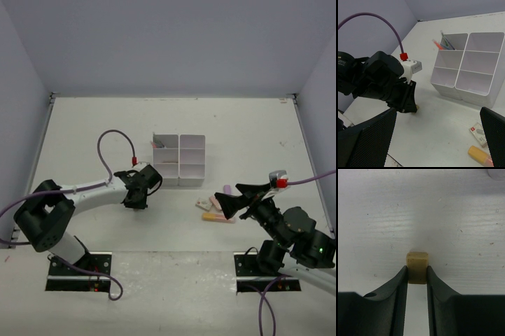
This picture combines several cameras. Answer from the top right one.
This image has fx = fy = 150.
Q1. Should the end effector go left or right so it's aligned with the white six-compartment plastic organizer at 474,95?
A1. right

Q2. How far must you still advance to be level with the white six-compartment plastic organizer at 474,95? Answer in mm. Leave out the unit.
A2. 142

